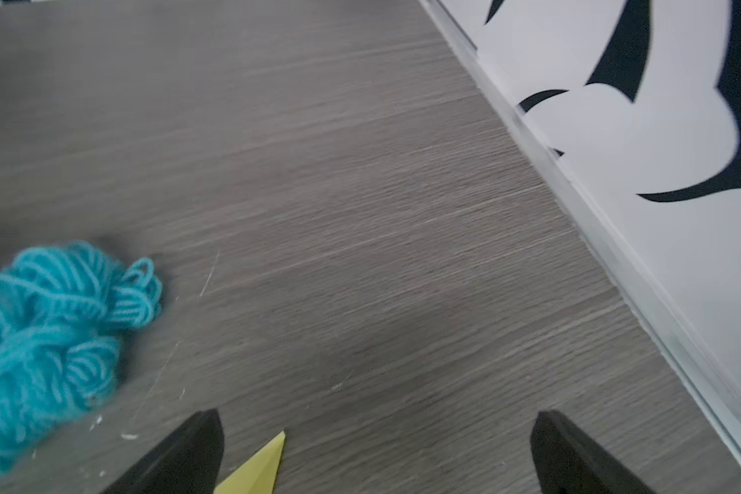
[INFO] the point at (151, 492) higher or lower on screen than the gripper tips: lower
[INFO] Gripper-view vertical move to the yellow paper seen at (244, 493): down
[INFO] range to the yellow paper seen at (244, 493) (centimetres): 15.5
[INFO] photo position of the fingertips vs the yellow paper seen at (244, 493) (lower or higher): higher
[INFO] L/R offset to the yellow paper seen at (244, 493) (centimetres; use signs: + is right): -6.7
